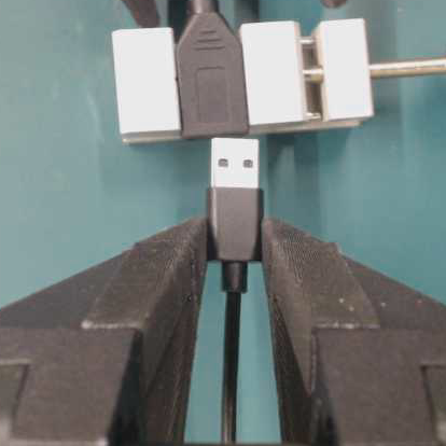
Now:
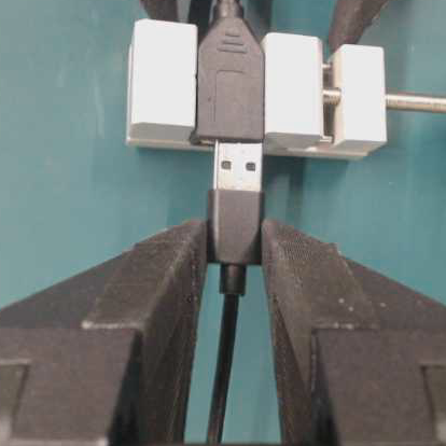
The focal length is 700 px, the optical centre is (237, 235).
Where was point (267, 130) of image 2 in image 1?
[252, 123]
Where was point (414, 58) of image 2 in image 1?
[402, 20]
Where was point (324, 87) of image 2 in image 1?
[307, 67]
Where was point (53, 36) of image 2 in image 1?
[43, 52]
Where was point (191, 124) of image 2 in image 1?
[176, 127]
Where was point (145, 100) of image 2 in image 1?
[129, 111]
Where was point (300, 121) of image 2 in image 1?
[282, 108]
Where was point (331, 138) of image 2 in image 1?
[320, 114]
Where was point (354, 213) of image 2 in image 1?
[356, 183]
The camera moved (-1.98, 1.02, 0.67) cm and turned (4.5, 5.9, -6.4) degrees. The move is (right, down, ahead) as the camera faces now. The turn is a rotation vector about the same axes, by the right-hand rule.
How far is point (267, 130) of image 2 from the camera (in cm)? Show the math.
Match in image 1: (252, 123)
Lens distortion: small
With the camera's turn undone = (252, 123) rotated by (-4.5, -5.9, 6.4) degrees = (189, 177)
Shift in x = 189 - 267 = -78 px
Pixels from centre = 189 - 237 = -48 px
Depth = (focal length * move right - pixels from centre * move ahead) / shift = (700 * (-1.98) - (-48) * 0.67) / (-78) = (-1386 - (-32.16)) / (-78) = -1353.84 / (-78) = 17.4 cm
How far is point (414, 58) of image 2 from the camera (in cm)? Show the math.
Match in image 1: (402, 20)
Lens distortion: small
With the camera's turn undone = (402, 20) rotated by (-4.5, -5.9, 6.4) degrees = (344, 97)
Shift in x = 344 - 414 = -70 px
Pixels from centre = 344 - 237 = 107 px
Depth = (focal length * move right - pixels from centre * move ahead) / shift = (700 * (-1.98) - 107 * 0.67) / (-70) = (-1386 - 71.69) / (-70) = -1457.69 / (-70) = 20.8 cm
